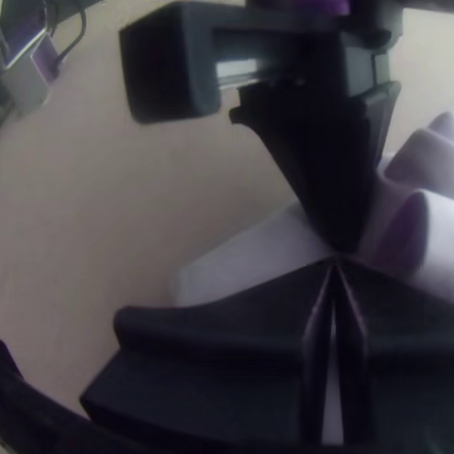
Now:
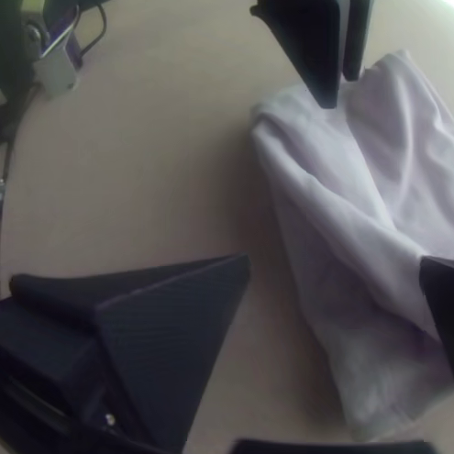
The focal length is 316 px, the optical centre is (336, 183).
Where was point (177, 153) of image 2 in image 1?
[135, 202]
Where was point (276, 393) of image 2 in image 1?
out of view
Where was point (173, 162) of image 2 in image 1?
[129, 216]
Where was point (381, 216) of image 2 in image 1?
hidden
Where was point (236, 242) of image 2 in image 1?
hidden
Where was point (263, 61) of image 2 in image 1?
hidden
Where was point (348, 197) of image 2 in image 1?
hidden
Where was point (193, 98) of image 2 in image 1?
hidden
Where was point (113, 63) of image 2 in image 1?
[87, 72]
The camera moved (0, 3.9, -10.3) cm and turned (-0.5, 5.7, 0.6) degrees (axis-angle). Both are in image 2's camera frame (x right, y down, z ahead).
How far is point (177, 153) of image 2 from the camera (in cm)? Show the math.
Match in image 1: (135, 202)
Lens distortion: too large to triangulate
Depth ≈ 26.2 cm
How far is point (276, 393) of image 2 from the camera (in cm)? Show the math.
Match in image 1: out of view, so can't triangulate
Depth ≈ 17.0 cm
